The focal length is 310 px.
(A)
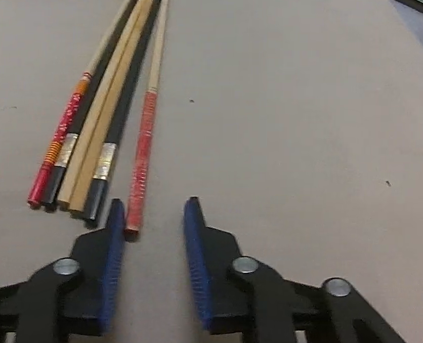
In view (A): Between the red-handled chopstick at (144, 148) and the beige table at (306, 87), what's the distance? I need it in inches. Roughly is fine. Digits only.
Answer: 4
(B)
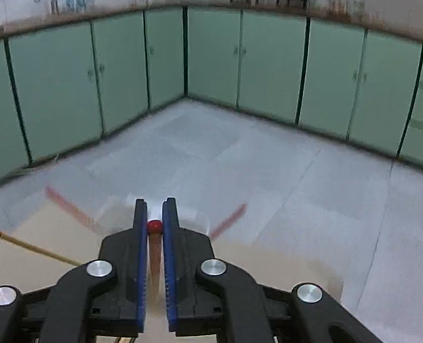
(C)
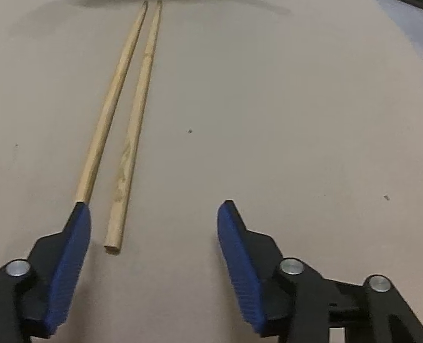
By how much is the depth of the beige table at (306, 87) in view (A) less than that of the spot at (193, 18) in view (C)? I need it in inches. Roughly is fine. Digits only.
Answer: 3
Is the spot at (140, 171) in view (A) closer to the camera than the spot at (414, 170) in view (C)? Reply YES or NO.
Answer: YES.
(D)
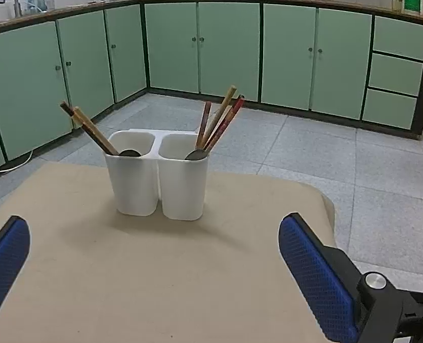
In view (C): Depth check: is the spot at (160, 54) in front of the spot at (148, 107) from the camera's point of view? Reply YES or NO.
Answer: NO.
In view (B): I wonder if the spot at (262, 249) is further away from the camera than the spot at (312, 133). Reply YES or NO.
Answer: NO.
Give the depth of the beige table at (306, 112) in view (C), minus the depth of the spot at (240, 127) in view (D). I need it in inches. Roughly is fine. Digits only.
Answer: -69
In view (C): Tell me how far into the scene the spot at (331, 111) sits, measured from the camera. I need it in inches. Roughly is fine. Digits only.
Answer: 7
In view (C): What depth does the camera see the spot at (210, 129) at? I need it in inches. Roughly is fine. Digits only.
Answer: 7
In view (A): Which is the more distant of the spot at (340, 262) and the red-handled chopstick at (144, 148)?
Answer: red-handled chopstick at (144, 148)
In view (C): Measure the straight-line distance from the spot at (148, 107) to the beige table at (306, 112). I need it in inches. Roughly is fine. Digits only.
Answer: 4
